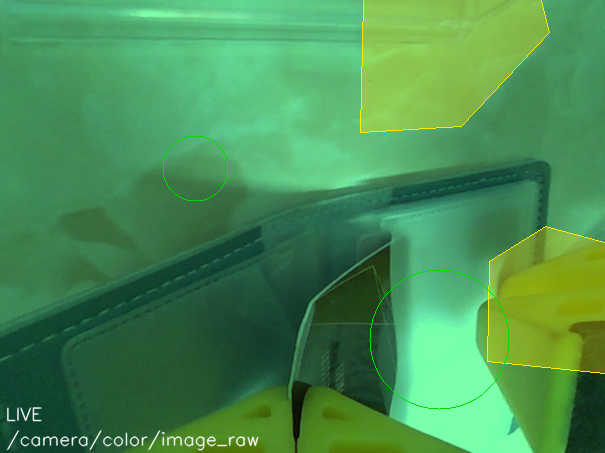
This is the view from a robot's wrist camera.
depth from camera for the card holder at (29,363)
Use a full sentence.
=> The range from the camera to the card holder at (29,363) is 9.5 centimetres.
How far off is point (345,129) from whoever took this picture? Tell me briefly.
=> The scene depth at point (345,129) is 11.5 centimetres.
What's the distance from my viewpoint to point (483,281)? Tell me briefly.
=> In camera coordinates, point (483,281) has a depth of 15.0 centimetres.
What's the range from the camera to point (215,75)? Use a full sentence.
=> Relative to the camera, point (215,75) sits at a depth of 9.8 centimetres.
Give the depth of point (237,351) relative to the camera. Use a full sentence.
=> From where the picture was taken, point (237,351) is about 11.5 centimetres away.
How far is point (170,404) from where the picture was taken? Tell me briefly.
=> Along the camera's viewing axis, point (170,404) is 11.0 centimetres out.
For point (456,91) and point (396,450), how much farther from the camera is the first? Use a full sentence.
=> Seen from the camera, point (456,91) lies further off than point (396,450) by about 5.8 centimetres.
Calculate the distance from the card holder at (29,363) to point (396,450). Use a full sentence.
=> The Euclidean distance from the card holder at (29,363) to point (396,450) measures 7.7 centimetres.
